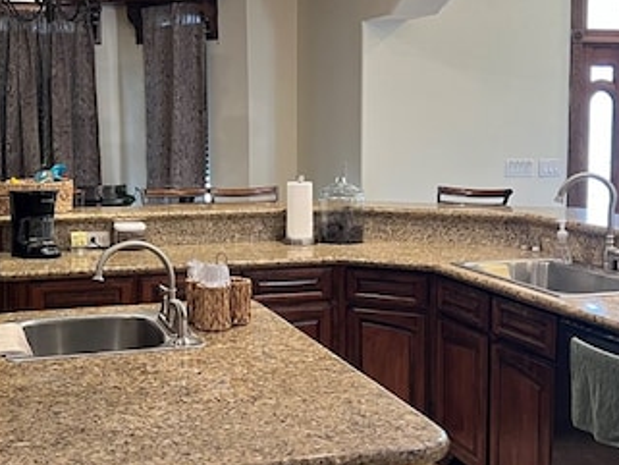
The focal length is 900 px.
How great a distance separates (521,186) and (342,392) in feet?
14.5

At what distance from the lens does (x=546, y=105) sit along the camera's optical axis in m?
6.09

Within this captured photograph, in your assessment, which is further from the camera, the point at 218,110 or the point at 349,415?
the point at 218,110

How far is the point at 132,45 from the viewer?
7092 mm

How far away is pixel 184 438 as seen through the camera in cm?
166

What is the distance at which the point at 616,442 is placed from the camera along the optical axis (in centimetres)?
267

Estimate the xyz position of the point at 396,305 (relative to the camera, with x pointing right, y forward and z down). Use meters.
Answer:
(0.37, 3.93, 0.31)

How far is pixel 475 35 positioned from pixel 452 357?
9.15 ft

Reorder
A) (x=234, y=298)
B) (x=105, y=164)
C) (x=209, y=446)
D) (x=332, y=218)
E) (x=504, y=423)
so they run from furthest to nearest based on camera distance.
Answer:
1. (x=105, y=164)
2. (x=332, y=218)
3. (x=504, y=423)
4. (x=234, y=298)
5. (x=209, y=446)

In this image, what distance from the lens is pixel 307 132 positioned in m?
6.57

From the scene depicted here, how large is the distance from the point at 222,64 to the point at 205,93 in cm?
25

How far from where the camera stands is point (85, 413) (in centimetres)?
180

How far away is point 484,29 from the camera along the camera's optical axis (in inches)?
231

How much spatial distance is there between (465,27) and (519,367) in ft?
10.1

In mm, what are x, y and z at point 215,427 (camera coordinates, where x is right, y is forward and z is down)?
(-182, 1729, 372)

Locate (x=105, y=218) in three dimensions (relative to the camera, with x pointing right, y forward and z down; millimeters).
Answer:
(-963, 4208, -64)

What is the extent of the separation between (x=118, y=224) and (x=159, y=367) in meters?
2.04

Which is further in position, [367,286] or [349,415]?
[367,286]

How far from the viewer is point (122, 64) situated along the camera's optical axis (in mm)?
7121

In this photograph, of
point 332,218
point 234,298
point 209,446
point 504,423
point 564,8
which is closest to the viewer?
point 209,446

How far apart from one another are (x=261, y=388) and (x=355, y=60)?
394 cm

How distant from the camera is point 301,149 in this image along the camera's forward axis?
672 centimetres

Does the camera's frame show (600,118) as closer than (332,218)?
No
